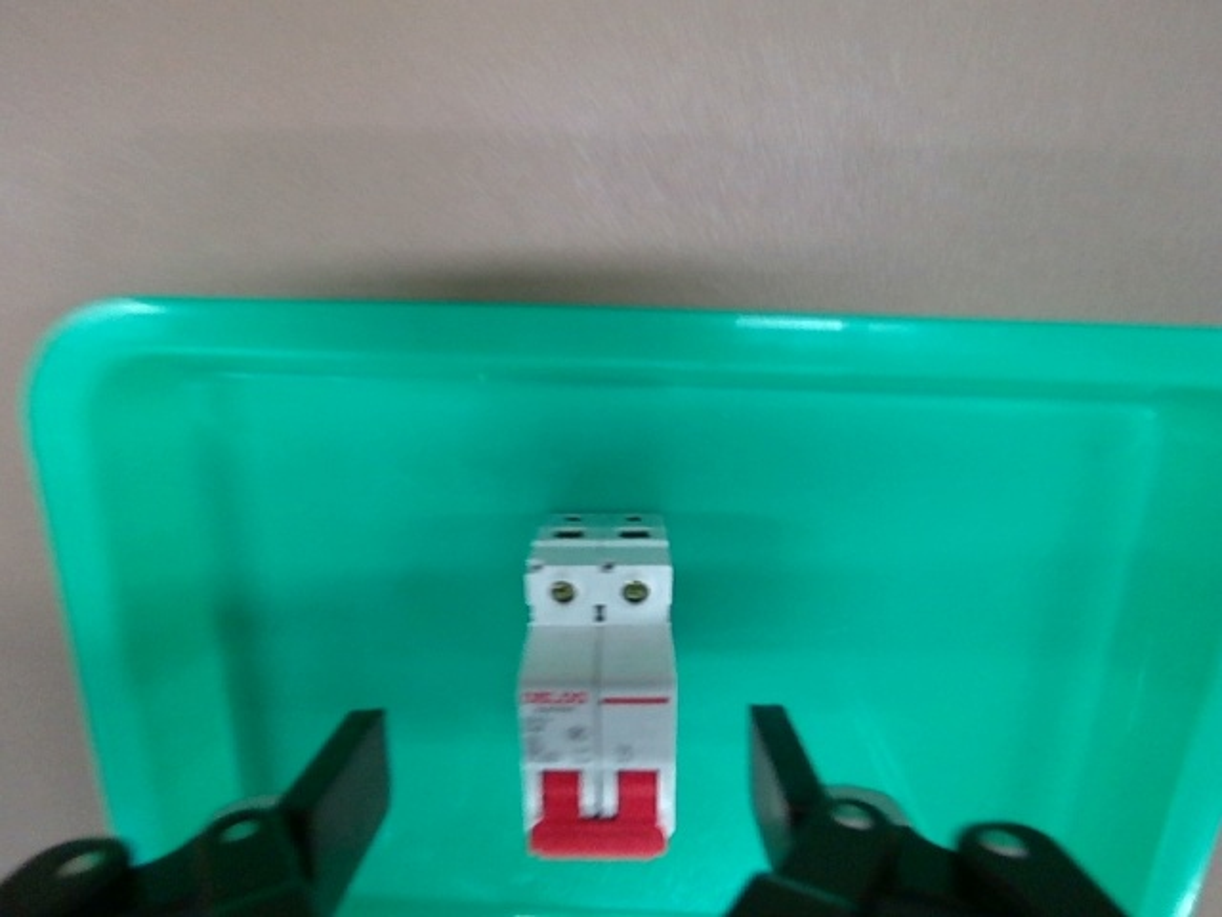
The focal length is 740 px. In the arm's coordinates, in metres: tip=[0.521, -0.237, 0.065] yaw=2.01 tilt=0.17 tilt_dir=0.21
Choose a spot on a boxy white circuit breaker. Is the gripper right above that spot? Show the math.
Boxy white circuit breaker: at (598, 703)
Spot straight below the gripper: (567, 723)
Error right in the image ≈ 0.007 m
Error up in the image ≈ 0.006 m
Image right, in the arm's axes = (cos(yaw), sin(yaw)) = (cos(2.01), sin(2.01)) = (-0.425, 0.905)
Image up, in the arm's axes = (-sin(yaw), cos(yaw)) = (-0.905, -0.425)
Move = error right * image right + error up * image up = 0.007 * (-0.425, 0.905) + 0.006 * (-0.905, -0.425) = (-0.008, 0.004) m
Target = tip + move = (0.521, -0.237) + (-0.008, 0.004) = (0.513, -0.233) m
Distance to move = sqrt((-0.008)^2 + 0.004^2) = 0.009 m
Lined up (within 0.02 m)? 0.009 < 0.02, so yes
